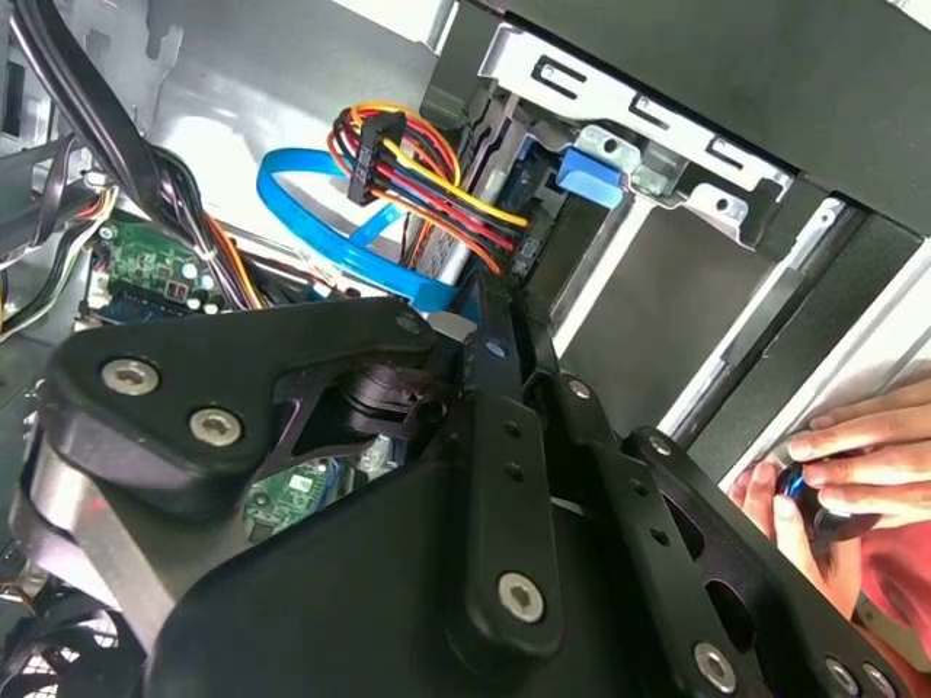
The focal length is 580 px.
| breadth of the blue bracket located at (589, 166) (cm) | 1 |
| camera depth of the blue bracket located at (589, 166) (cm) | 15 |
